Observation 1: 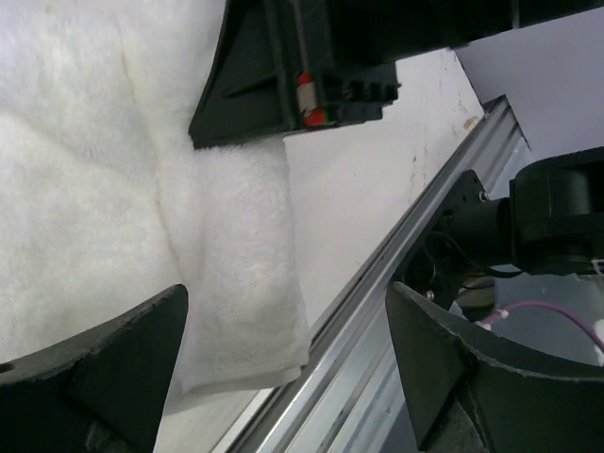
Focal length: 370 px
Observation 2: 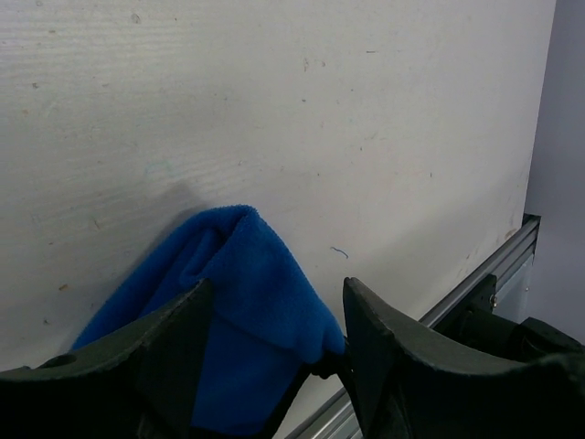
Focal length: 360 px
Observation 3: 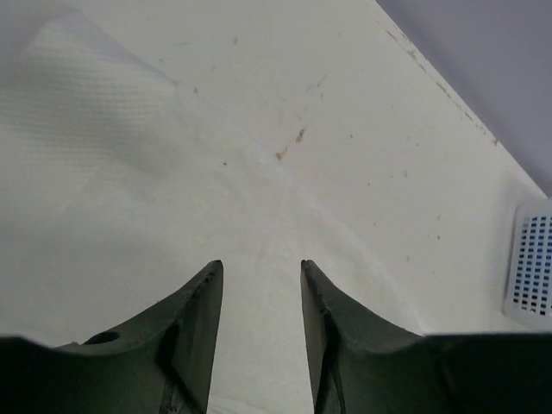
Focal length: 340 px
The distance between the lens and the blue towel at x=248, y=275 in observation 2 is 0.171 m.
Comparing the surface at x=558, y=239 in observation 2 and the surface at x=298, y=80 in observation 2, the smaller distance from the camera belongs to the surface at x=298, y=80 in observation 2.
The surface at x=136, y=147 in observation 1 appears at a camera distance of 0.210 m.
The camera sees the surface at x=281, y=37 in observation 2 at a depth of 0.194 m.
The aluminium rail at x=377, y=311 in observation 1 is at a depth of 0.306 m.
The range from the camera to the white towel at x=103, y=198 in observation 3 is 0.230 m.
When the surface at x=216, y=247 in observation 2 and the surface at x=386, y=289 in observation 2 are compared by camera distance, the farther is the surface at x=386, y=289 in observation 2.
